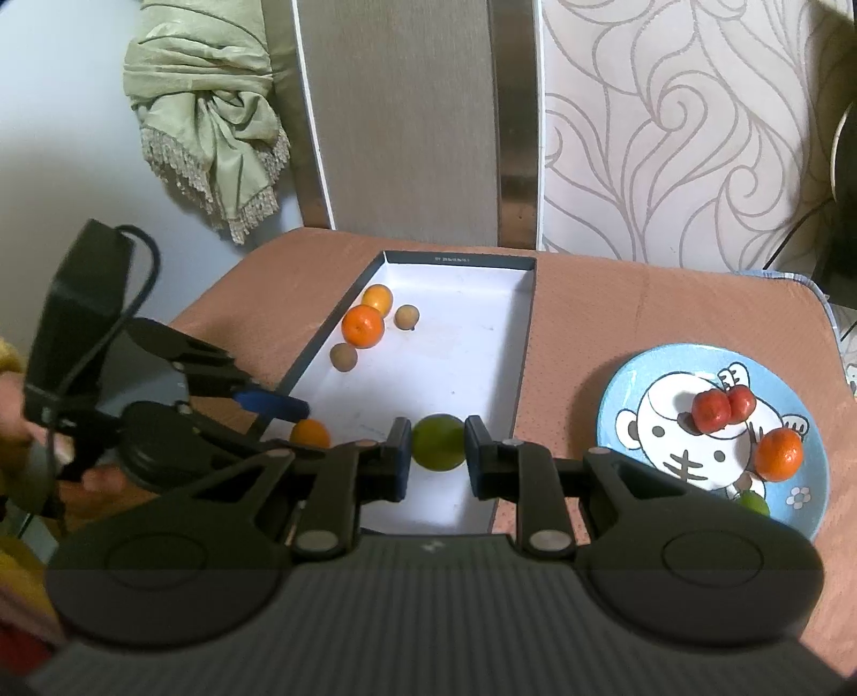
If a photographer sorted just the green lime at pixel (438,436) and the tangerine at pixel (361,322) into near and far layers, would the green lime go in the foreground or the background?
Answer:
the foreground
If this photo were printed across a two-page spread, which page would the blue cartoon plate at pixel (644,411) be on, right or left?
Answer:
right
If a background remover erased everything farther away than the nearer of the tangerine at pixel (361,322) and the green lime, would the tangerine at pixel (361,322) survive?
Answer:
no
